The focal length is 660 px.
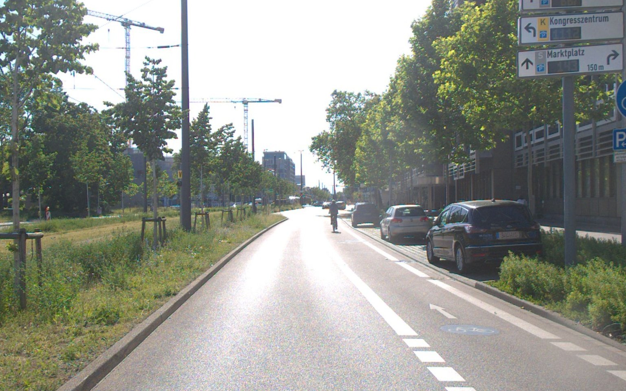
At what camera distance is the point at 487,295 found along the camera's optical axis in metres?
12.0

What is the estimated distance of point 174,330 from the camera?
799 centimetres

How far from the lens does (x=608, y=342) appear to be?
315 inches

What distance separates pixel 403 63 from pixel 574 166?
1344 cm

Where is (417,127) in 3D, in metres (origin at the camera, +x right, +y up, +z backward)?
(4.59, 2.87, -29.14)

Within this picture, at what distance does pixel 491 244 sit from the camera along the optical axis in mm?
14913

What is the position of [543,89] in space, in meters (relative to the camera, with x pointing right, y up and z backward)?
(6.59, 2.89, -19.01)

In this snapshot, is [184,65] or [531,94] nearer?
[531,94]

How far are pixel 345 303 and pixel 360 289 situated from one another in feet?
6.36

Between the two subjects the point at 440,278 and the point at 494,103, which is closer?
the point at 440,278

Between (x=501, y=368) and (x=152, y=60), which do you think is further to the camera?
(x=152, y=60)

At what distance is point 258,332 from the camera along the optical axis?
8032mm

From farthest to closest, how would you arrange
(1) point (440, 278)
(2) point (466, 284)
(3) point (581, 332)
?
(1) point (440, 278) → (2) point (466, 284) → (3) point (581, 332)

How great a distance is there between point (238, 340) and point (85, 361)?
186cm

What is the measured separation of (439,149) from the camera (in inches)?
1118

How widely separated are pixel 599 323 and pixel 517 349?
211 centimetres

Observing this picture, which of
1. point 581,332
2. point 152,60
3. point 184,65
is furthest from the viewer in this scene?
point 184,65

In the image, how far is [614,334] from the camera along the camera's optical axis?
27.3 feet

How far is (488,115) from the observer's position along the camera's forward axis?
2036cm

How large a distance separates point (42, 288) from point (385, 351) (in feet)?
15.3

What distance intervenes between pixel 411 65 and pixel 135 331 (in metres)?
24.9

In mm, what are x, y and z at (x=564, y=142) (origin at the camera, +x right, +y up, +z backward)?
(14791, 2937, -39006)

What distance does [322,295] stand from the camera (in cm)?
1141
